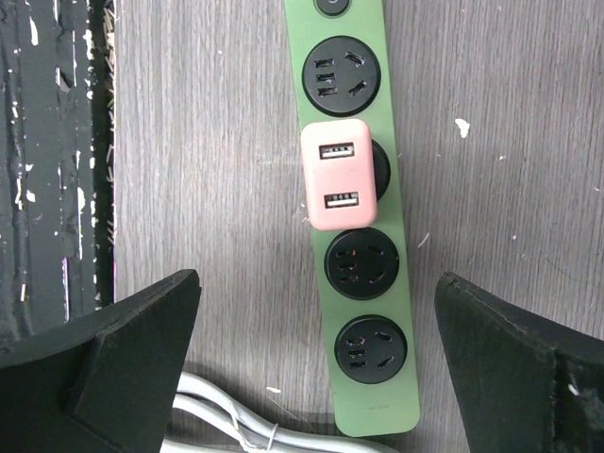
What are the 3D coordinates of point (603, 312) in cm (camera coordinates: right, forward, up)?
(17.3, 22.2, -4.9)

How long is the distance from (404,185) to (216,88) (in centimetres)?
11.5

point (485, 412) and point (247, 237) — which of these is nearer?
point (485, 412)

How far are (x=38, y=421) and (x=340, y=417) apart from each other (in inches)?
6.65

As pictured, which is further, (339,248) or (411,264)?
(411,264)

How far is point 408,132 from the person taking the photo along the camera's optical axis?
219mm

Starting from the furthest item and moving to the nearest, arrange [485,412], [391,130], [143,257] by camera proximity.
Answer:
1. [143,257]
2. [391,130]
3. [485,412]

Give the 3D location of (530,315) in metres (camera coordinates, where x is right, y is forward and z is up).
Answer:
(0.056, 0.096, -0.022)

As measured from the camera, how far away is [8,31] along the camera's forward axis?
226 millimetres

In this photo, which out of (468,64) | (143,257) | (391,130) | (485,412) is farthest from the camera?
(143,257)

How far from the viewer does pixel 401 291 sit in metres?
0.20

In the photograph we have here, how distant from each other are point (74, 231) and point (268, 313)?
4.76 inches

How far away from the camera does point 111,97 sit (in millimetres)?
229

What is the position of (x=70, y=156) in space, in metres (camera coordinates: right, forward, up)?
(-0.129, 0.233, 0.039)

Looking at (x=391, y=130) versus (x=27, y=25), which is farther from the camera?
(x=27, y=25)

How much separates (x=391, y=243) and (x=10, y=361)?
157 millimetres

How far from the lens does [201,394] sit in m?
0.23

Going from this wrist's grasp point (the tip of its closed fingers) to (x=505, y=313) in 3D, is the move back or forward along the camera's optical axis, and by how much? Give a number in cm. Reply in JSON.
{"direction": "back", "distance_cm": 5.2}

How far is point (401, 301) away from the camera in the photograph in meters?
0.20

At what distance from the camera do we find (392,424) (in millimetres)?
208

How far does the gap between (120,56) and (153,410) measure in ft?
0.62

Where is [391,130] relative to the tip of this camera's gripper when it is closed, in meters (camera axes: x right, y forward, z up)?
(0.038, 0.043, 0.065)

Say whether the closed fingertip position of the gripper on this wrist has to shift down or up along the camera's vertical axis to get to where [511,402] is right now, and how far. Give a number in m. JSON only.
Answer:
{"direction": "down", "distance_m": 0.019}

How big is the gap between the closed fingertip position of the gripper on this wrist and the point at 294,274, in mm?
84

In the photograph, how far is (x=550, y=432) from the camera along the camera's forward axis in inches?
2.81

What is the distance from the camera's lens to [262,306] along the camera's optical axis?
0.24 metres

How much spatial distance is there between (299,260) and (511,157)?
0.423 feet
